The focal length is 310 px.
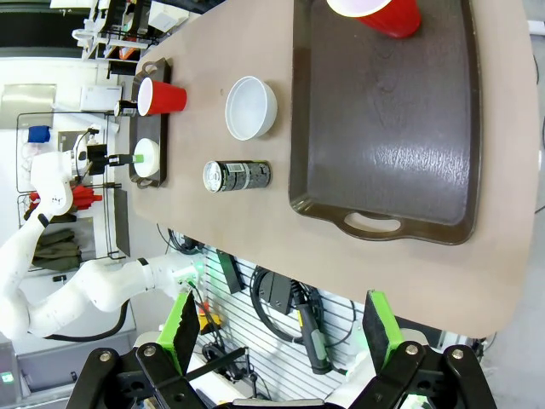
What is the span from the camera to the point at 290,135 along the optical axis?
0.519 m

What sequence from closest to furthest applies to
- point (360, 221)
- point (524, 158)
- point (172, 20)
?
point (524, 158)
point (360, 221)
point (172, 20)

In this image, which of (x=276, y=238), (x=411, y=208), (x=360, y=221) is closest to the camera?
(x=411, y=208)

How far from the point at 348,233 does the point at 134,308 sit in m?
4.483

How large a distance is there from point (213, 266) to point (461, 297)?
2.631 ft

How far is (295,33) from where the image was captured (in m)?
0.449

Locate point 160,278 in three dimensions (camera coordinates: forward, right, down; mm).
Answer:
(994, -384, 229)

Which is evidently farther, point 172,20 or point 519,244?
point 172,20

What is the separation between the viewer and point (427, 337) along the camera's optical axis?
0.501 meters

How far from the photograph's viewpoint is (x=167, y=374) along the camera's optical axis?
82 mm

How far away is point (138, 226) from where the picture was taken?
3701 mm

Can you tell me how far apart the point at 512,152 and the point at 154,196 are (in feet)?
3.075

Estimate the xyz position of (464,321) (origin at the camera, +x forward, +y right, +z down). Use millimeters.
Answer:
(334, 252, 145)

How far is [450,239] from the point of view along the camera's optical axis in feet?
1.066

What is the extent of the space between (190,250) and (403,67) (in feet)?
2.902

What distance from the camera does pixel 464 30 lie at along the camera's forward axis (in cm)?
28.6

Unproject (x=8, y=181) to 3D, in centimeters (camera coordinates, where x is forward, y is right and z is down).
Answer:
(301.2, -352.3, -39.7)

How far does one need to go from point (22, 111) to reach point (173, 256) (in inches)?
152.73

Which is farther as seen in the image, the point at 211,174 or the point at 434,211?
the point at 211,174

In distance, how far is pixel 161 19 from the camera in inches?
84.50

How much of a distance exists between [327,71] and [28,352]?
488.5 centimetres

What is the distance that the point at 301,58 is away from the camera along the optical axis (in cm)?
45.9

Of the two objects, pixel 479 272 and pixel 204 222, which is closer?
pixel 479 272
